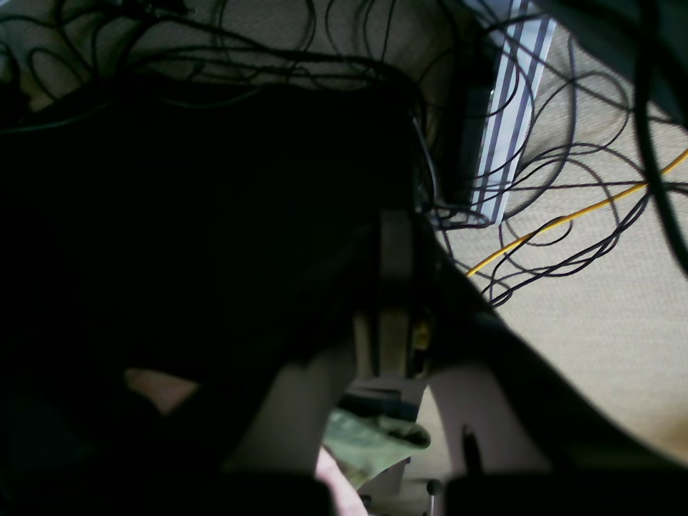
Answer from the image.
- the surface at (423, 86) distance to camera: 0.554 m
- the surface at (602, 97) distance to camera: 0.542 m
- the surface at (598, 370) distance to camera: 0.935 m
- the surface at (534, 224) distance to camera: 0.696 m
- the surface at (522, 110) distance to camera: 0.512 m
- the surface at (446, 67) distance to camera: 0.533 m
